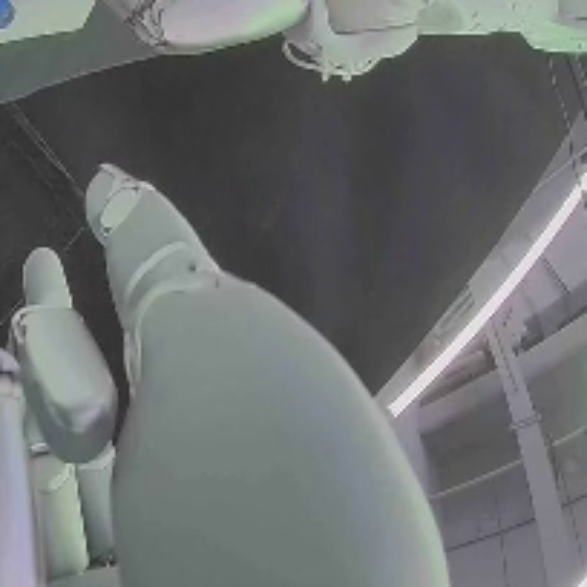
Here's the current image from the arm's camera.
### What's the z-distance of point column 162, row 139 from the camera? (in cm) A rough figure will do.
81 cm

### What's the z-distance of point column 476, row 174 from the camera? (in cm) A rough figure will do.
90 cm

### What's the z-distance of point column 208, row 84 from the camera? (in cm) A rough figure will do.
78 cm

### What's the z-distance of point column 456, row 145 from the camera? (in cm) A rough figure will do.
87 cm

